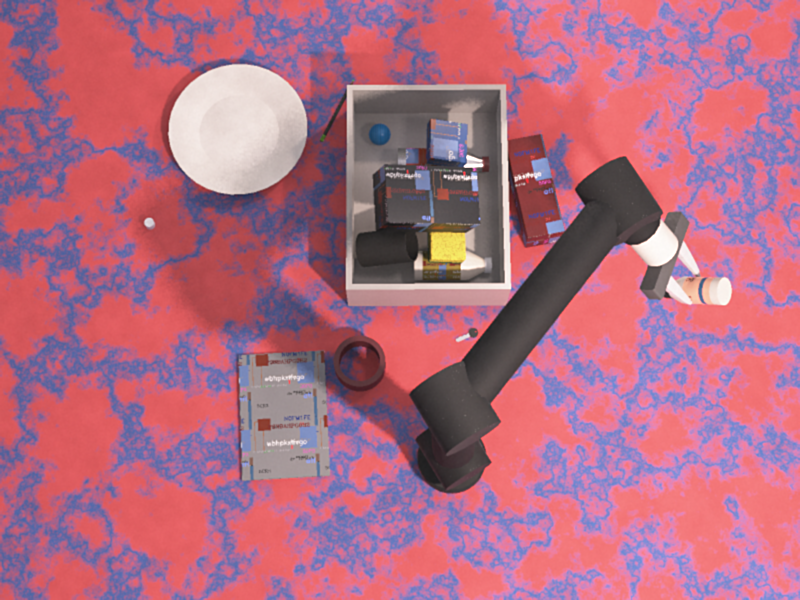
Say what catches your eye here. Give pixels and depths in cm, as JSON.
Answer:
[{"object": "box", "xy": [426, 198], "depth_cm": 266.0}]

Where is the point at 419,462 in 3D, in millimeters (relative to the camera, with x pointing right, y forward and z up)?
(36, 2691, -296)

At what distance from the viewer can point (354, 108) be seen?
2871 millimetres

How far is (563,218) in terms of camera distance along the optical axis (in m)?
2.85

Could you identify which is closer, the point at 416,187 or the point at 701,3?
the point at 416,187

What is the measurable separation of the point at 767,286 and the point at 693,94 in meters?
0.41

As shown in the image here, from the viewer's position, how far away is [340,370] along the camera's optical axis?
2.72 meters

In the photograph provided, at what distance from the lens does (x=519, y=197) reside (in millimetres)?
2788

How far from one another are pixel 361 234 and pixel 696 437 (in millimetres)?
729

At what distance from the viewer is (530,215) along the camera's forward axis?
2779 mm

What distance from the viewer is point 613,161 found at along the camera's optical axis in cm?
227.1

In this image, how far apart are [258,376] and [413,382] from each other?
0.29 m

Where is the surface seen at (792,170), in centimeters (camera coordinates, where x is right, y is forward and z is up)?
(76.4, 287.0, 25.2)

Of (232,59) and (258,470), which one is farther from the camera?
(232,59)

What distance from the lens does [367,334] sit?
2.79m

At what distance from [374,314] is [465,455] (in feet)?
1.46

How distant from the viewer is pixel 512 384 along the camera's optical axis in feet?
9.06
